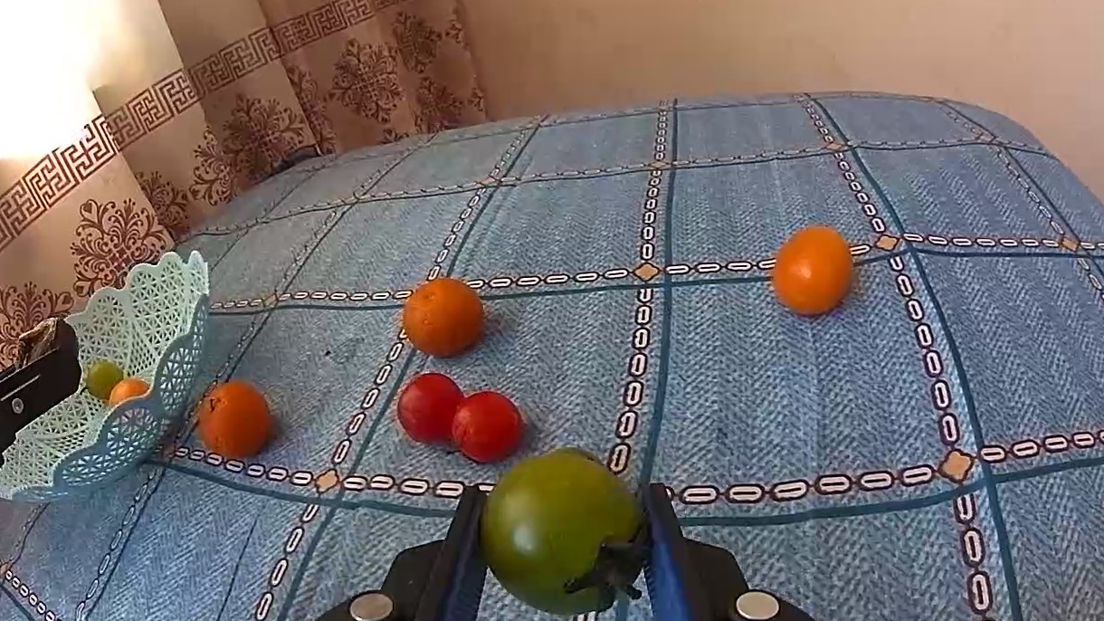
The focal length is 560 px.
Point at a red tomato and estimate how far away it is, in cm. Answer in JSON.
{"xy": [486, 421], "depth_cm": 20.8}
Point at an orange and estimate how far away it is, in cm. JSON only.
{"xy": [813, 262], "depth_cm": 21.6}
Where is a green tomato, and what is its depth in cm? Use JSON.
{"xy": [551, 511], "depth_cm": 10.0}
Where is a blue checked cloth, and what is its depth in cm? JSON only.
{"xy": [1009, 450], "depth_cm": 15.2}
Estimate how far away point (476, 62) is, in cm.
106.5
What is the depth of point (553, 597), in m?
0.100
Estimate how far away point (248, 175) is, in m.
0.661
